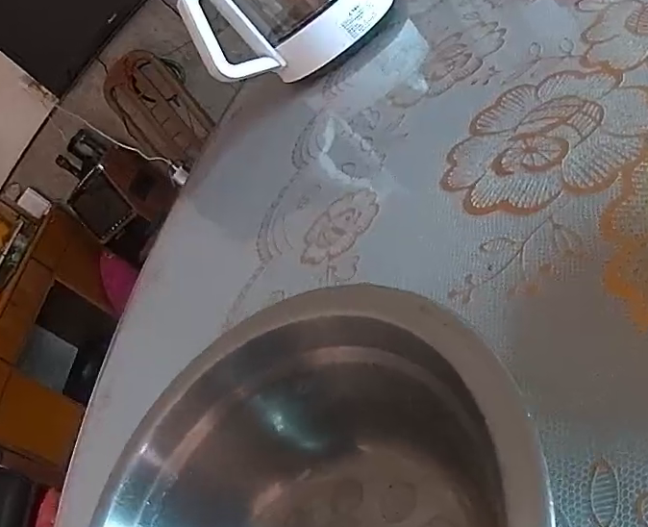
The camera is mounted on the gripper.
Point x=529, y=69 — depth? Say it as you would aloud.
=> thirty-one centimetres
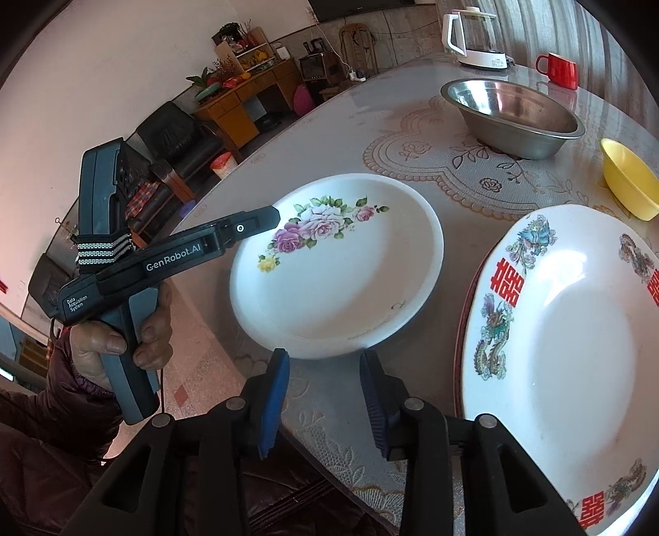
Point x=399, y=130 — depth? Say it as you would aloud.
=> twenty-six centimetres
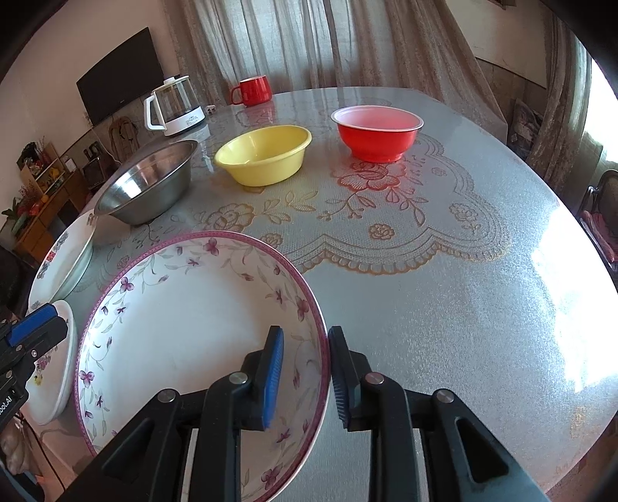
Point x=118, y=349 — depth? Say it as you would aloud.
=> fifteen centimetres
